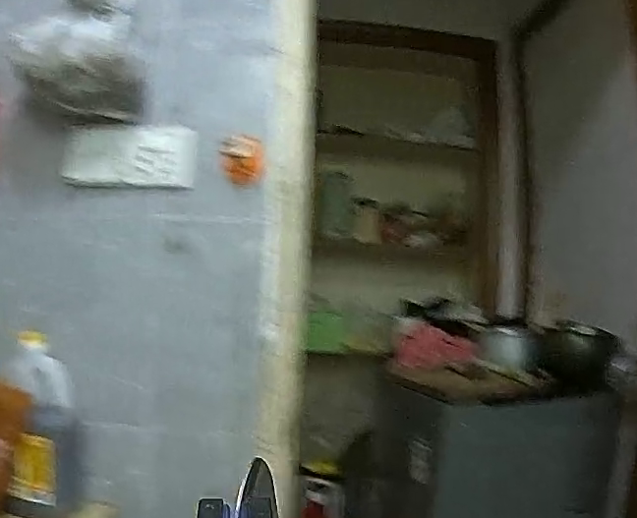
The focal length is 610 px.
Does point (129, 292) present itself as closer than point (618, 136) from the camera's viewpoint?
Yes

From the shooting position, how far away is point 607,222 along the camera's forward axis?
1489mm

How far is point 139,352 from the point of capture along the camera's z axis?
80.5 cm

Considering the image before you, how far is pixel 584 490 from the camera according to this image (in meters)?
1.250

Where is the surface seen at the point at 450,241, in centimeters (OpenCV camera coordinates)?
(49.2, -7.5, 222.0)

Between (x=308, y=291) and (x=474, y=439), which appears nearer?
(x=474, y=439)

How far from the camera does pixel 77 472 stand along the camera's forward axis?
2.423 ft

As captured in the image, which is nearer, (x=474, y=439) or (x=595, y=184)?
(x=474, y=439)

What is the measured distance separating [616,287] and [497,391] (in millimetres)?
465

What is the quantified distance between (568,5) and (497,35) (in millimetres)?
529

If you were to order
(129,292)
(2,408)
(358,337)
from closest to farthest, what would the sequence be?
(2,408), (129,292), (358,337)

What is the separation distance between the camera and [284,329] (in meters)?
0.845

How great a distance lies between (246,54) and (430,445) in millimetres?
877

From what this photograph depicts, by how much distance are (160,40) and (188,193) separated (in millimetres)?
242

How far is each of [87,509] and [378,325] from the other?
1.495 meters

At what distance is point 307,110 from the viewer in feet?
2.934

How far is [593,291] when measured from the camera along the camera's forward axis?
1538mm

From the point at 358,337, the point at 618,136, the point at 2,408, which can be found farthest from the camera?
the point at 358,337

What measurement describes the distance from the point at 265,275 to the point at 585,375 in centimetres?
89.7

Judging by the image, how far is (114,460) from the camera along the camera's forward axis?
78.9 cm

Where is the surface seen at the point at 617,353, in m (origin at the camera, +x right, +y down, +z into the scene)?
(0.738, 0.198, 1.337)

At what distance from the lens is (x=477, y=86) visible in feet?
7.205

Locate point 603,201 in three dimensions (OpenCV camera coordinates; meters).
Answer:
(0.775, -0.181, 1.514)
